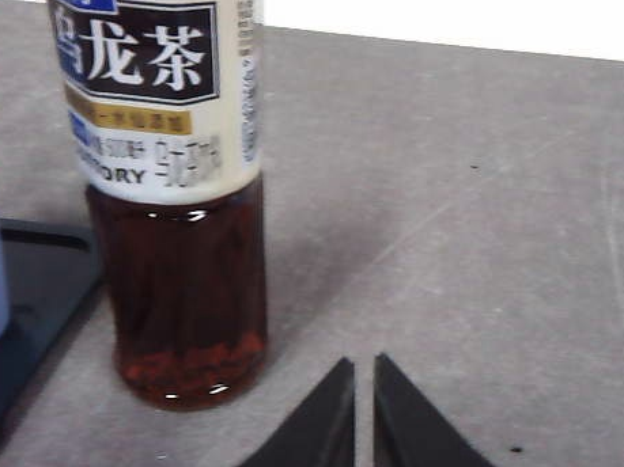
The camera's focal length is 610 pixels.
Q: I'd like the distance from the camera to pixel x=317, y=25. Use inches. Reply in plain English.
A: In this image, the depth of pixel x=317, y=25 is roughly 26.9 in.
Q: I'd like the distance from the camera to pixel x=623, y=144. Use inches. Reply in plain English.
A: In this image, the depth of pixel x=623, y=144 is roughly 19.2 in.
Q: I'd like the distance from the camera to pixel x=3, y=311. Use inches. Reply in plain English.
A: In this image, the depth of pixel x=3, y=311 is roughly 10.6 in.
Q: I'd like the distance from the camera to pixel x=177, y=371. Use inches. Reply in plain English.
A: In this image, the depth of pixel x=177, y=371 is roughly 9.6 in.
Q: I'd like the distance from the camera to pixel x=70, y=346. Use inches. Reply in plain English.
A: In this image, the depth of pixel x=70, y=346 is roughly 11.1 in.
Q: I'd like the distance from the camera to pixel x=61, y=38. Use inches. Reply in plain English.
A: In this image, the depth of pixel x=61, y=38 is roughly 7.1 in.
